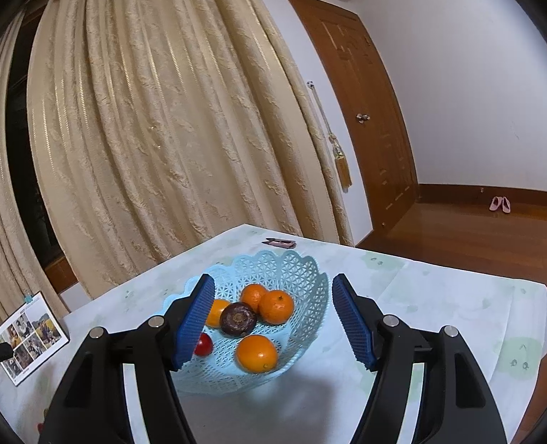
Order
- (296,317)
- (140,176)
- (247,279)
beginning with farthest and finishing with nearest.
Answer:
1. (140,176)
2. (247,279)
3. (296,317)

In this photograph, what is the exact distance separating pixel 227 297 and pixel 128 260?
50.8cm

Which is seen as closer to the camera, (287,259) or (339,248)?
(287,259)

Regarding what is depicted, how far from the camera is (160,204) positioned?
0.745m

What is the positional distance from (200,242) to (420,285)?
2.282ft

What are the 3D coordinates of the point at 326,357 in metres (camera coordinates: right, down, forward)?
(0.049, 0.124, 0.170)

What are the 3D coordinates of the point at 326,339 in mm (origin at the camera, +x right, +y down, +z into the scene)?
(53, 115, 190)

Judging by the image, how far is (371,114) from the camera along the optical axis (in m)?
1.457

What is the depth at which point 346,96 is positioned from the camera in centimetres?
128.8

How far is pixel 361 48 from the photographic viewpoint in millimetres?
1414

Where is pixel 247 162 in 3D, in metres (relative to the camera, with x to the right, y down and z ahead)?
(-0.103, -0.238, 0.853)

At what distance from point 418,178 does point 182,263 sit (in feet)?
7.665

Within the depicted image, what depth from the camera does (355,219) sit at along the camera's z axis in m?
1.381

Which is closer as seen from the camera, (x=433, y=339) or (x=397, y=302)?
(x=433, y=339)

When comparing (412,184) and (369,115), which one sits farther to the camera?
(412,184)

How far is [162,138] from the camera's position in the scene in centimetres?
62.4

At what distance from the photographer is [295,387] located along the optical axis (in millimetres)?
149

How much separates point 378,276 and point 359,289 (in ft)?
0.103

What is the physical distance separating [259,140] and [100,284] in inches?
32.94

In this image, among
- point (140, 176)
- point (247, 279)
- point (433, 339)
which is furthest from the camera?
point (140, 176)

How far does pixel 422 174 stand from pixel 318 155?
64.72 inches

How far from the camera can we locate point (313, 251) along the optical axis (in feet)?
1.209

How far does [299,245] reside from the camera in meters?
0.407
